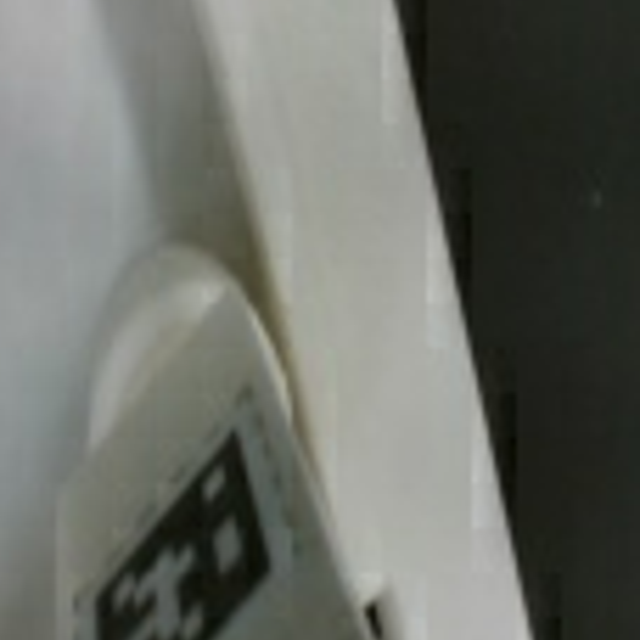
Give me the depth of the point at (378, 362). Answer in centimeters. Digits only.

14.8

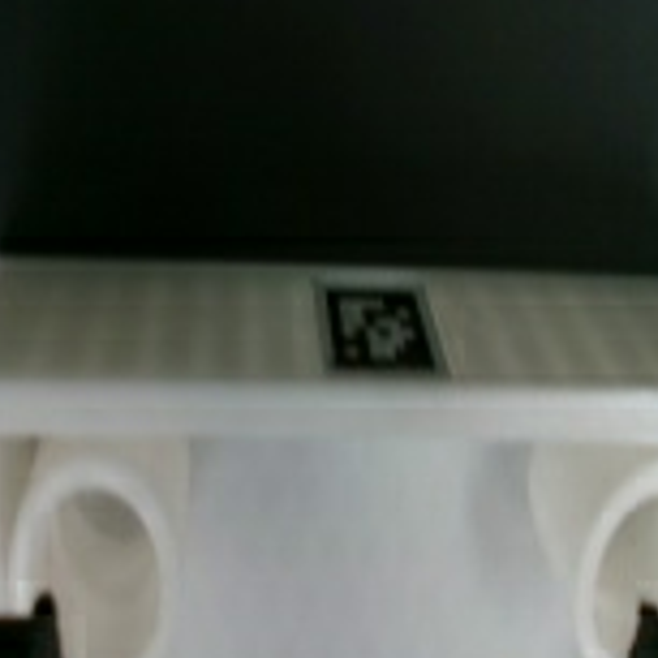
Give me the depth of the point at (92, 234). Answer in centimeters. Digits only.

14.4

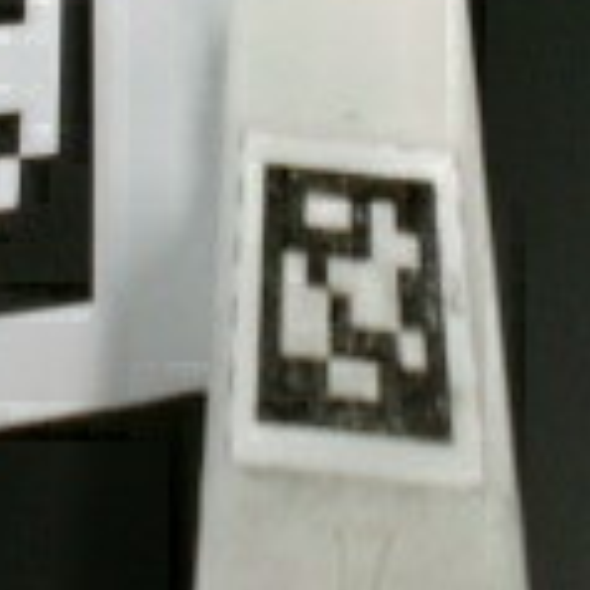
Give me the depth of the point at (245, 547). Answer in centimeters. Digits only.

7.2

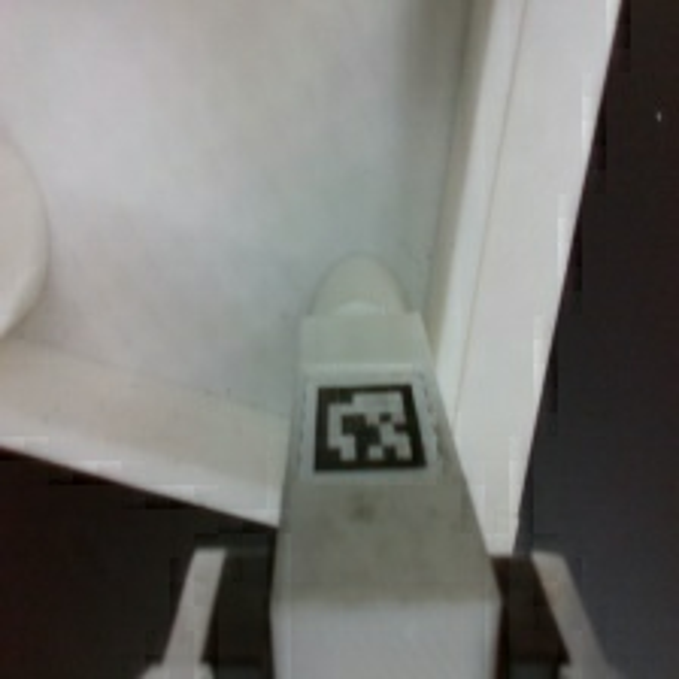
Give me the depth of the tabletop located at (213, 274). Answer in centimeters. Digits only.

15.0

